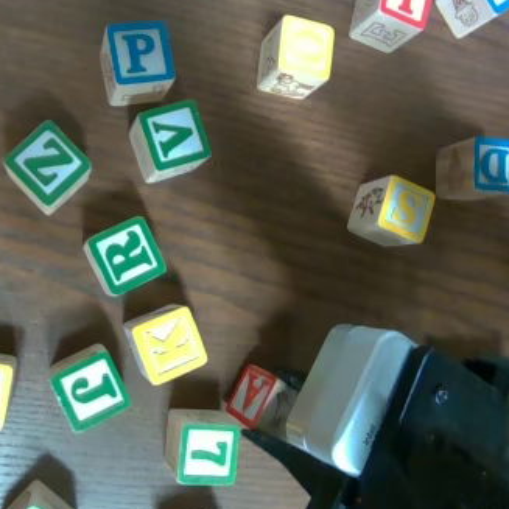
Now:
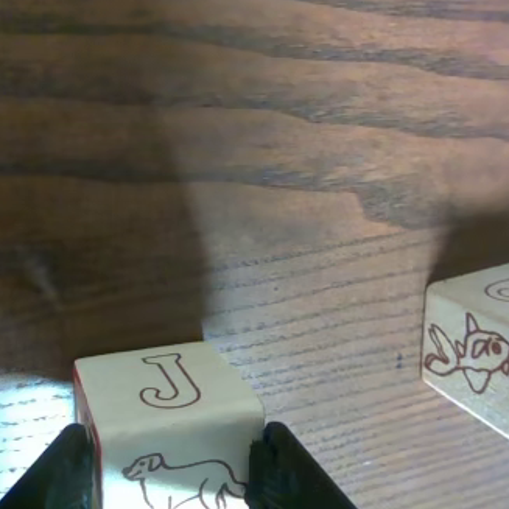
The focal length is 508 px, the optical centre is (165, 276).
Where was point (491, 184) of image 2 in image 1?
[447, 332]
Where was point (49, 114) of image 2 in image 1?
[298, 272]
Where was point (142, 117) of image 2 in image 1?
[325, 279]
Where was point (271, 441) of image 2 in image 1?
on the gripper
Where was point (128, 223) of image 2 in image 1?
[314, 312]
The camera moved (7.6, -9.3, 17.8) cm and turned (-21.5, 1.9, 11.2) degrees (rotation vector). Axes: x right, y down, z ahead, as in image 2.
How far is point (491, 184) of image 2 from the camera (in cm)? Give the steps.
In image 1: (447, 332)
Lens distortion: small
Without the rotation = (447, 332) rotated by (21.5, -1.9, -11.2) degrees = (425, 82)
Shift in y = 82 − 184 = -102 px
Pixels from centre = 82 − 276 = -194 px
Depth = (focal length × move down − pixels from centre × move ahead) / shift = (508 × (-9.3) − (-194) × 17.8) / (-102) = (-4724.4 − (-3453.2)) / (-102) = -1271.2 / (-102) = 12.5 cm
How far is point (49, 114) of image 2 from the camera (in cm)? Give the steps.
In image 1: (298, 272)
Lens distortion: small
Without the rotation = (298, 272) rotated by (21.5, -1.9, -11.2) degrees = (268, 46)
Shift in x = 268 − 49 = 219 px
Pixels from centre = 268 − 165 = 103 px
Depth = (focal length × move right − pixels from centre × move ahead) / shift = (508 × 7.6 − 103 × 17.8) / 219 = (3860.8 − 1833.4) / 219 = 2027.4 / 219 = 9.3 cm
